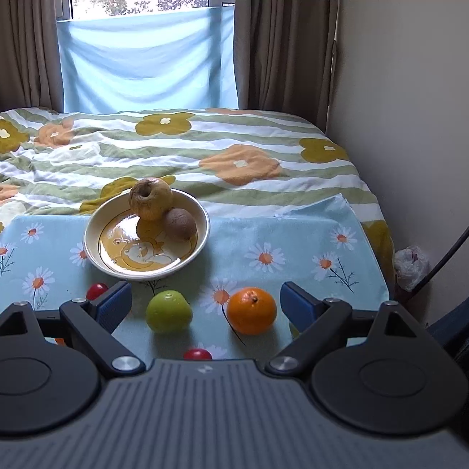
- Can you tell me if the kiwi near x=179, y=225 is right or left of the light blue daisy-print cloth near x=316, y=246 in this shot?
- left
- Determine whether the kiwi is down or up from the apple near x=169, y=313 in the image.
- up
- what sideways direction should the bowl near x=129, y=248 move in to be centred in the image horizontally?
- right
